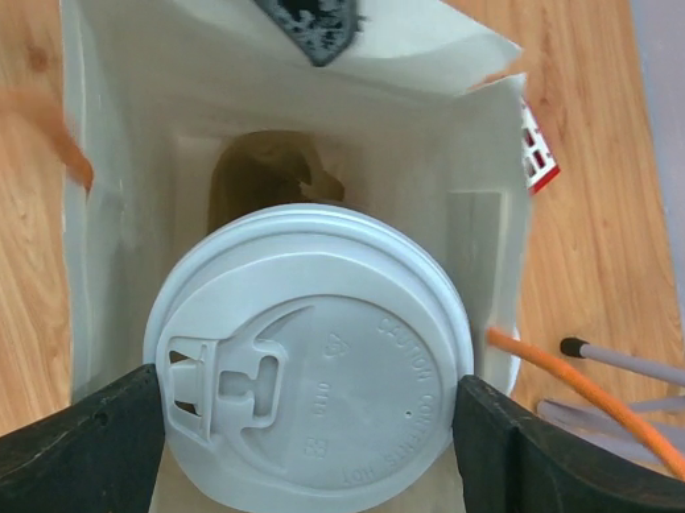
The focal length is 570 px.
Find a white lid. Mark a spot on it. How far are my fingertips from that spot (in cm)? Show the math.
Where the fingertips would meet: at (308, 382), depth ≈ 14.9 cm
White lid: at (306, 326), depth ≈ 13.3 cm
Ahead = object depth − fingertip depth = 13.3 − 14.9 = -1.6 cm
Right of the fingertips ≈ 0.0 cm
Down from the fingertips ≈ -1.5 cm
Total distance = √(ahead² + right² + down²) = √((-1.6)² + 0.0² + (-1.5)²) = 2.2 cm
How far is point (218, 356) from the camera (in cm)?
13.4
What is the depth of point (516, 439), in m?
0.097
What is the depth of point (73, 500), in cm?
9.5
